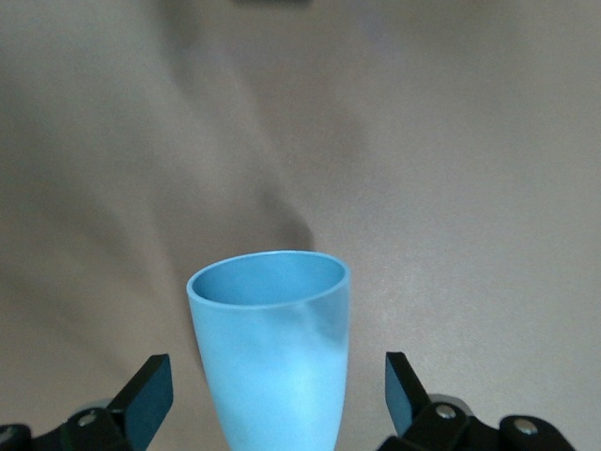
Operator: How far to the side of the end effector does the cup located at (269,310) lie? Answer in cm. Positive means right.
Robot: -0.2
Operator: At what distance from the camera does the cup appear? Answer in cm.
Robot: 13.6
